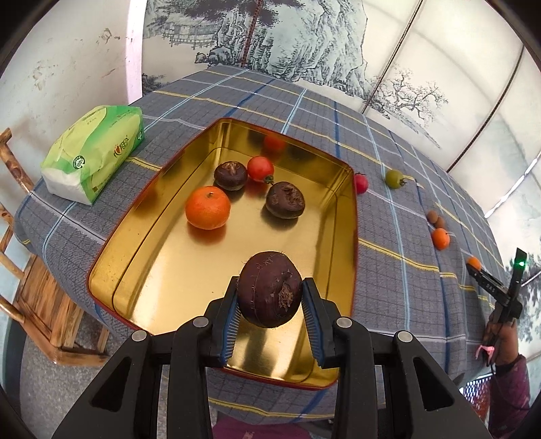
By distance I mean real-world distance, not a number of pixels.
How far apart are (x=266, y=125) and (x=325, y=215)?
200 millimetres

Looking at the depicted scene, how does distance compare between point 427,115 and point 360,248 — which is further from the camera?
point 427,115

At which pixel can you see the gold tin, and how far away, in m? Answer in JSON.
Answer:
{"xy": [350, 243], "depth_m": 0.177}

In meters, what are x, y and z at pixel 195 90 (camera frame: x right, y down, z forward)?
(-0.166, -0.305, 0.363)

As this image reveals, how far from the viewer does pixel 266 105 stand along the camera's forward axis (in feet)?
1.26

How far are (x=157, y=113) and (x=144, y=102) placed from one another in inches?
2.90

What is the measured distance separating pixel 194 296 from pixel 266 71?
0.78 metres

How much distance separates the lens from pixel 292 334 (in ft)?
0.52

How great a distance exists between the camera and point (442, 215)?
1.163 ft

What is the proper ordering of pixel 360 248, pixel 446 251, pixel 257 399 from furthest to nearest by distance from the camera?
pixel 446 251 → pixel 360 248 → pixel 257 399

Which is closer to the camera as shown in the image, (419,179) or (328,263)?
(328,263)

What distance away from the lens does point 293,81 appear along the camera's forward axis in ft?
2.05

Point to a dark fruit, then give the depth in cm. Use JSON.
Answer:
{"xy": [269, 290], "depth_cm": 9.4}

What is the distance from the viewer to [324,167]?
0.811ft

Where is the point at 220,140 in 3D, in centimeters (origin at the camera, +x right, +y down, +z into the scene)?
(-6.5, -11.3, 24.5)

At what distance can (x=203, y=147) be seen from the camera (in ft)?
0.70

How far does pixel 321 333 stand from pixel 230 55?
0.86 meters

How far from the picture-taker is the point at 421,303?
0.691ft

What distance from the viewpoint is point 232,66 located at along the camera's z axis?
54.6 centimetres
